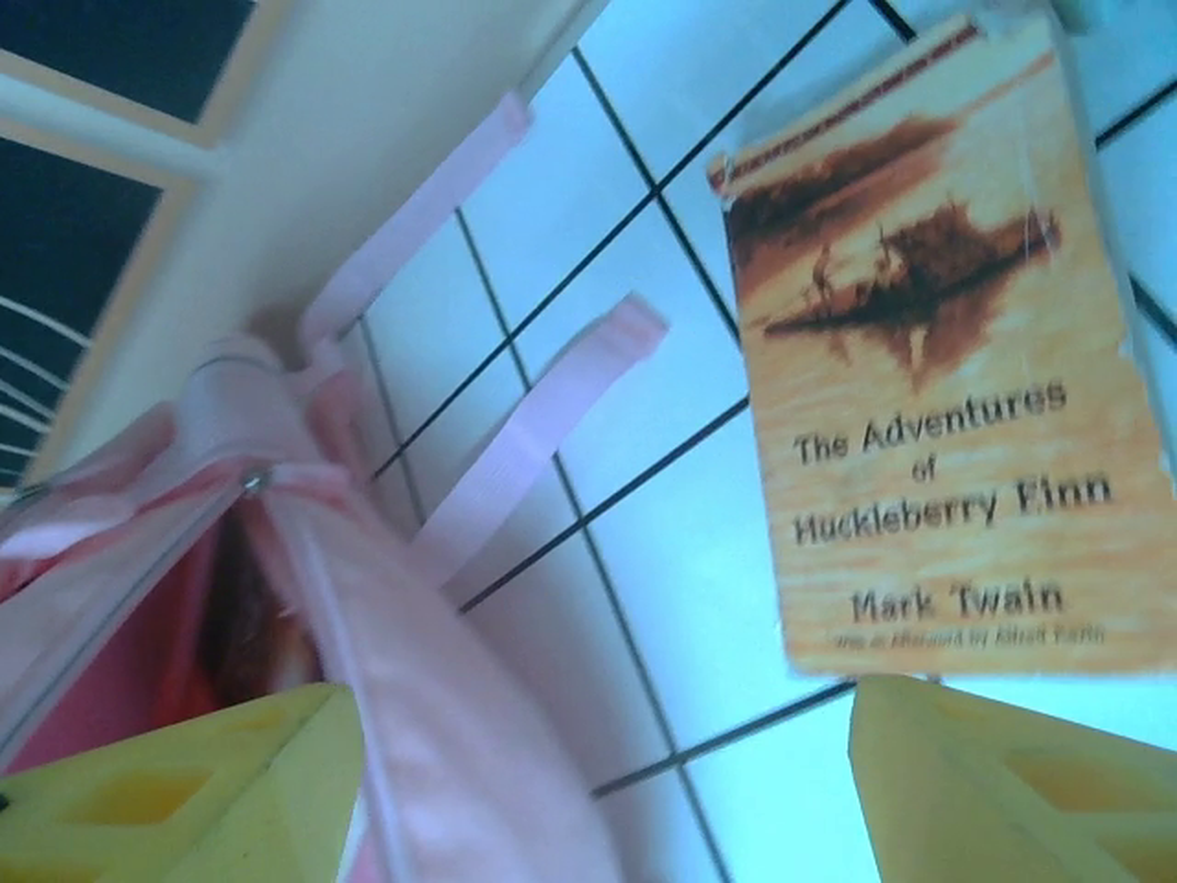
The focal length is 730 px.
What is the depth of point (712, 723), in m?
0.261
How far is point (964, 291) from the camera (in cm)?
19.4
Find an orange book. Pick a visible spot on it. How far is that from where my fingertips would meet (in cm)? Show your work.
Where the fingertips would meet: at (604, 717), depth ≈ 9.3 cm
Orange book: at (929, 350), depth ≈ 20.0 cm
Ahead = object depth - fingertip depth = 20.0 - 9.3 = 10.7 cm
Right of the fingertips ≈ 9.3 cm
Down from the fingertips ≈ -6.2 cm
Total distance = sqrt(ahead^2 + right^2 + down^2) = sqrt(10.7^2 + 9.3^2 + (-6.2)^2) = 15.5 cm
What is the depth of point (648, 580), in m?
0.285
